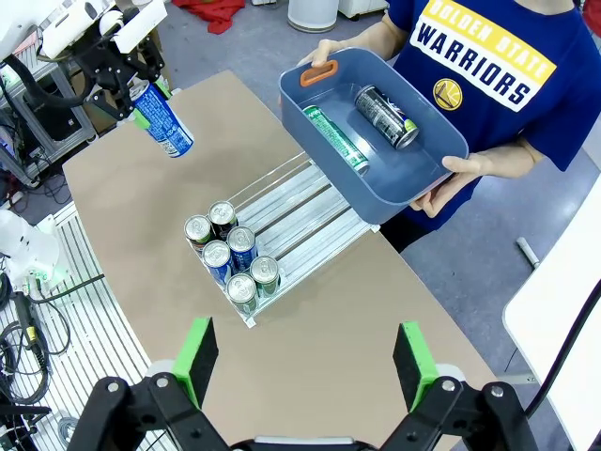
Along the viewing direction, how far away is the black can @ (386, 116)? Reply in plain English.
I'd estimate 52.4 cm.
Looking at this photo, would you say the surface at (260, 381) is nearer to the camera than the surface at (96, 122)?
Yes.
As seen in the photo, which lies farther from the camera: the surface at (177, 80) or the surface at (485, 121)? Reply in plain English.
The surface at (177, 80) is farther.
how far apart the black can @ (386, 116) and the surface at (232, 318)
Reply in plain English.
Straight line: 49.9 cm.
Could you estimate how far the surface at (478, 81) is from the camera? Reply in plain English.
About 48.1 cm.
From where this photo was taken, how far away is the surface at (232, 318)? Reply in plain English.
Its depth is about 69.2 cm.
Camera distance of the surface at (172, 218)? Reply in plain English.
About 76.8 cm from the camera.
